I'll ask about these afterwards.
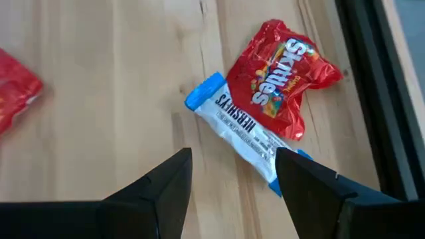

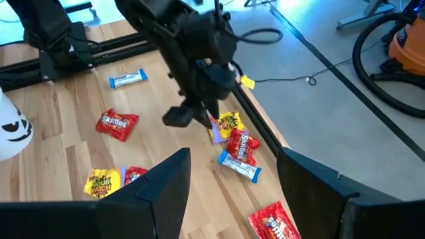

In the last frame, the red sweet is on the left.
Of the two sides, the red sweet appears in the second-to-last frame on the right.
